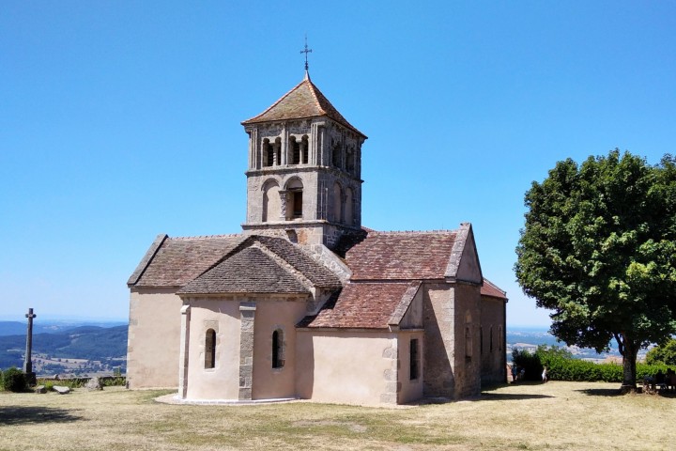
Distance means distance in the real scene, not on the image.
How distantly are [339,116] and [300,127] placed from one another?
320 cm

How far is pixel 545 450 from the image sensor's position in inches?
728

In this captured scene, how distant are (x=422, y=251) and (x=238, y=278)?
9.55 m

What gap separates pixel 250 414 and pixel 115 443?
7211 mm

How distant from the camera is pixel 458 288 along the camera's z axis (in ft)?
106

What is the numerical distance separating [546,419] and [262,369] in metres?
11.9

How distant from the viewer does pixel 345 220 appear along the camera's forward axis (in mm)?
38375

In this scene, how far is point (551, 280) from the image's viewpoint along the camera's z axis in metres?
32.7

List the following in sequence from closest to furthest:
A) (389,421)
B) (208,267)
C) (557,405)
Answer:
(389,421) < (557,405) < (208,267)

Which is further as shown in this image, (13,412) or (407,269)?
(407,269)

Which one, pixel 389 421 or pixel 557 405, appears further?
pixel 557 405

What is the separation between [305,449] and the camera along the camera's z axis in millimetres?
18281

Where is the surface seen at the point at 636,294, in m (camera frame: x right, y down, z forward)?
(13.34, 3.09, 30.00)

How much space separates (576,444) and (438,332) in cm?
1240

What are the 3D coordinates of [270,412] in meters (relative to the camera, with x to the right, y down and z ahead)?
(-2.61, 7.25, 26.06)

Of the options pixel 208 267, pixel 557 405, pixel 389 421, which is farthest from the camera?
pixel 208 267

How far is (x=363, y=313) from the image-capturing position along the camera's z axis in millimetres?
29875

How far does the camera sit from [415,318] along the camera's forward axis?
3089 cm

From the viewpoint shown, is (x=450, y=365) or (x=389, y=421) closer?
(x=389, y=421)

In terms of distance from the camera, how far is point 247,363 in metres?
28.7

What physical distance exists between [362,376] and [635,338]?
1337 centimetres

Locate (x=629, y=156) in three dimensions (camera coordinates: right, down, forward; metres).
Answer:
(13.76, -3.26, 31.62)

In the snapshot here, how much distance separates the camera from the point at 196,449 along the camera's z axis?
17984 mm
